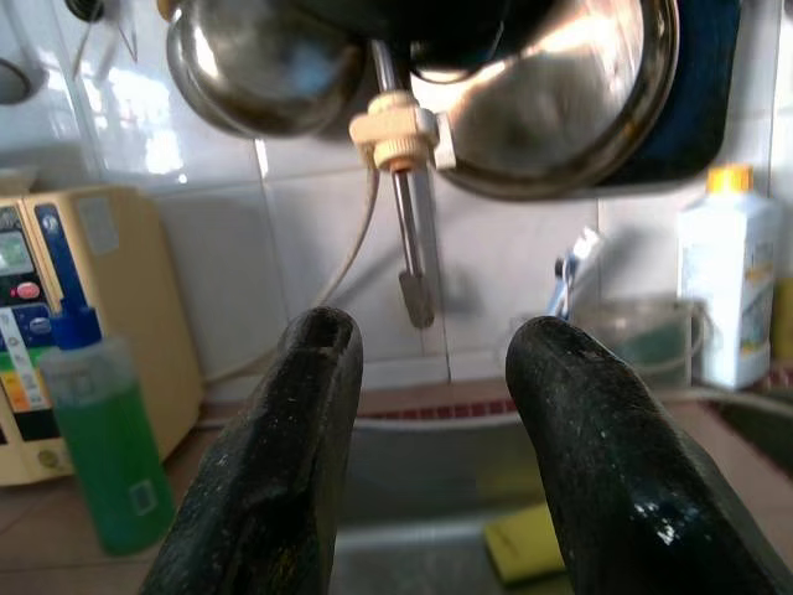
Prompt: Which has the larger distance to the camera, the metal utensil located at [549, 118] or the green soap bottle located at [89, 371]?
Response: The metal utensil.

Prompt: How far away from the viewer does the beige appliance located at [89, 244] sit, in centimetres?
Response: 42.3 centimetres.

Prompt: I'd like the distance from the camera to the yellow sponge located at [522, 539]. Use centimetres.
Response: 53.7 centimetres.

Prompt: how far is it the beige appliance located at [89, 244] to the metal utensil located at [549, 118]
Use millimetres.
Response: 430 millimetres.

